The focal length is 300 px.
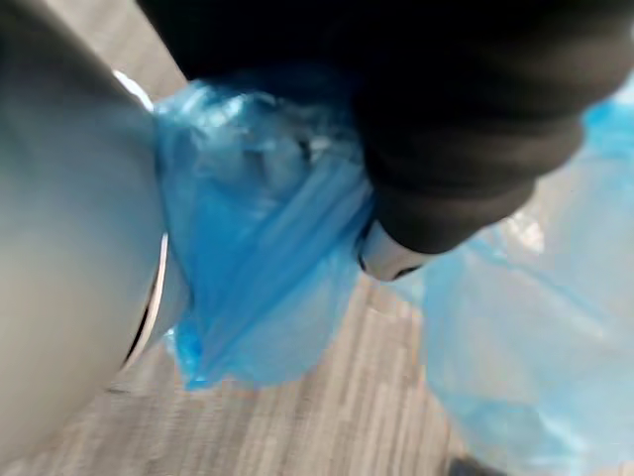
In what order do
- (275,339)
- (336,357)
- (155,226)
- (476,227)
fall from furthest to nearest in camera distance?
1. (336,357)
2. (275,339)
3. (155,226)
4. (476,227)

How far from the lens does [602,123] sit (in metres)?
0.17

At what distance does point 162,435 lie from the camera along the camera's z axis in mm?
499

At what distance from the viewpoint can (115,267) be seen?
0.09m

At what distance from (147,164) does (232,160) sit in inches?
1.26

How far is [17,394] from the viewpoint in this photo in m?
0.08

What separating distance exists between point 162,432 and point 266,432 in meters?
0.20

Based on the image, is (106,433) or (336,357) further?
(336,357)

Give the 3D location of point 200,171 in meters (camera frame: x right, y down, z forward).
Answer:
(-0.033, -0.020, 0.078)

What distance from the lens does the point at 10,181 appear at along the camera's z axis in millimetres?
69

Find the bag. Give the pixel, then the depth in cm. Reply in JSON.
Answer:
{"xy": [268, 258], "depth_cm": 9.5}

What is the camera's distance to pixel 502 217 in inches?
2.56

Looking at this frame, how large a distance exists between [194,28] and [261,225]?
0.05 m

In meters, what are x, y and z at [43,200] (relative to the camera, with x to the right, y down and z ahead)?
(-0.071, -0.011, 0.074)

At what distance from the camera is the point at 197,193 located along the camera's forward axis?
84 millimetres

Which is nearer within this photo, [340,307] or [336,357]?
[340,307]

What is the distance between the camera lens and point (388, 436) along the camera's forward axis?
0.78 m

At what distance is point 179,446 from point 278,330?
0.55 meters
